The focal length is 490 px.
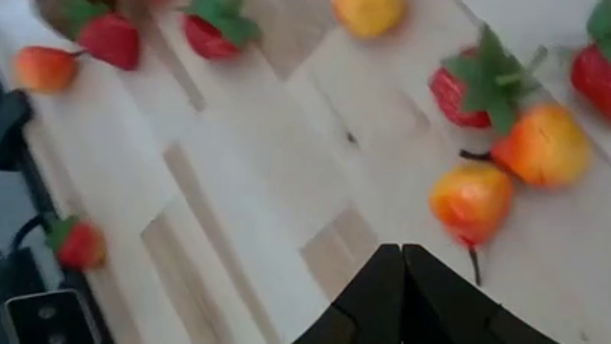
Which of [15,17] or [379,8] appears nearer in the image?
[379,8]

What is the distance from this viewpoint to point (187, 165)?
28.8cm

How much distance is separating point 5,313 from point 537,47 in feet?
0.980

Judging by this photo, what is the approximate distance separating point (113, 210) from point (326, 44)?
0.174 m

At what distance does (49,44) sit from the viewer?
0.372 metres

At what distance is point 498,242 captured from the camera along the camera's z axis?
19.1cm

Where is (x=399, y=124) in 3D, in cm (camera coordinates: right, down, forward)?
(4.3, -2.1, 21.9)

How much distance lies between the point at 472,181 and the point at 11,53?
373mm

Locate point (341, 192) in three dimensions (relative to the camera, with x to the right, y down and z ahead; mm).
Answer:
(18, 10, 233)

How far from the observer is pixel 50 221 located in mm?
349

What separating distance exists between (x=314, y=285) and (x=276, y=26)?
0.443 ft

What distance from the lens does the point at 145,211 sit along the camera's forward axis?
0.304m

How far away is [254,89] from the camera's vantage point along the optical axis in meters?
0.266

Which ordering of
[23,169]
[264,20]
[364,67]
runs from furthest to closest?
1. [23,169]
2. [264,20]
3. [364,67]

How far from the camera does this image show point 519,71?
0.181m

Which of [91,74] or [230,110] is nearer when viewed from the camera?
[230,110]

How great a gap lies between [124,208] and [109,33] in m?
0.105

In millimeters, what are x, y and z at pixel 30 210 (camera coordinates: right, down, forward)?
(-192, 27, 365)

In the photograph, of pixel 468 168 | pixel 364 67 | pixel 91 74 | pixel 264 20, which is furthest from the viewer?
pixel 91 74

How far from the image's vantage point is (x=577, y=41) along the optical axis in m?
0.181

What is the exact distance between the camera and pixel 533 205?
18.5cm

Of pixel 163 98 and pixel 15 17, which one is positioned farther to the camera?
pixel 15 17

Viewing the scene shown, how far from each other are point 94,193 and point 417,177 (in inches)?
8.64
